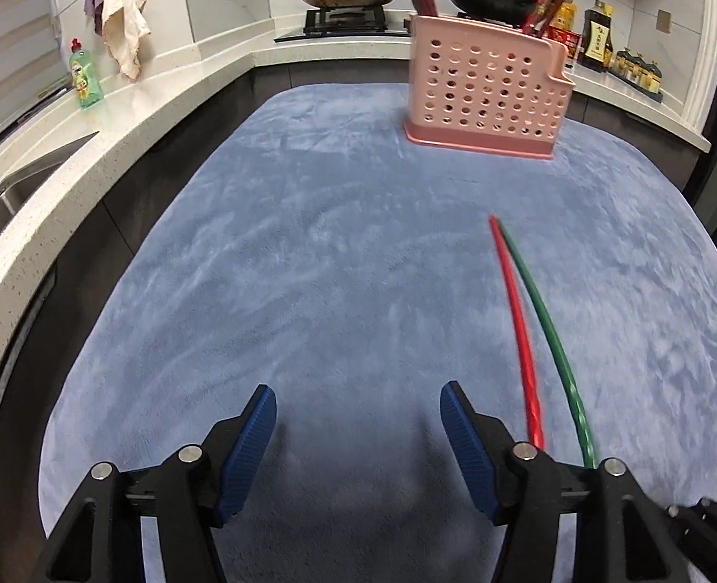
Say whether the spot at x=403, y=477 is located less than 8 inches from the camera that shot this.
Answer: Yes.
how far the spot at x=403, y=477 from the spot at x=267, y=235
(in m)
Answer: Just about 0.186 metres.
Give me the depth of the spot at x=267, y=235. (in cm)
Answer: That's 23.6 centimetres.
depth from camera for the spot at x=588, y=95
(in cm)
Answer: 52.7 centimetres, roughly.
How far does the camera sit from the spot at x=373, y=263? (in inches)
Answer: I'd estimate 8.5 inches.
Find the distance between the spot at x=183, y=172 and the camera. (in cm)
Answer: The depth is 44.5 centimetres.
